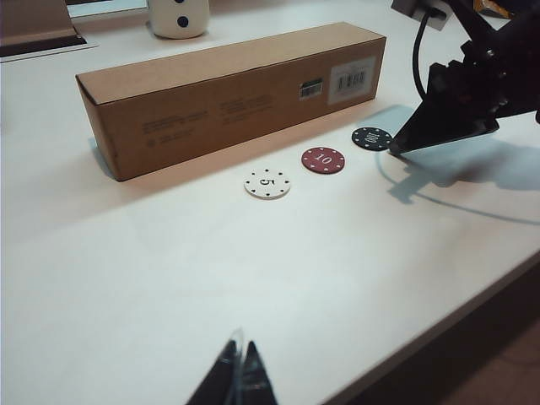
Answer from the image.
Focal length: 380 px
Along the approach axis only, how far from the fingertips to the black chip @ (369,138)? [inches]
11.5 inches
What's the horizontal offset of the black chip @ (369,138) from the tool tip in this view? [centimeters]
9.6 centimeters to the right
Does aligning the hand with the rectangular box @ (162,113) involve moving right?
no
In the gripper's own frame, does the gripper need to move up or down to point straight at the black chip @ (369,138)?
down
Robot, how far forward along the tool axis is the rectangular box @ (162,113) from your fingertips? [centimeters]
23.0 centimeters
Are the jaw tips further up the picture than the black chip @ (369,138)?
no
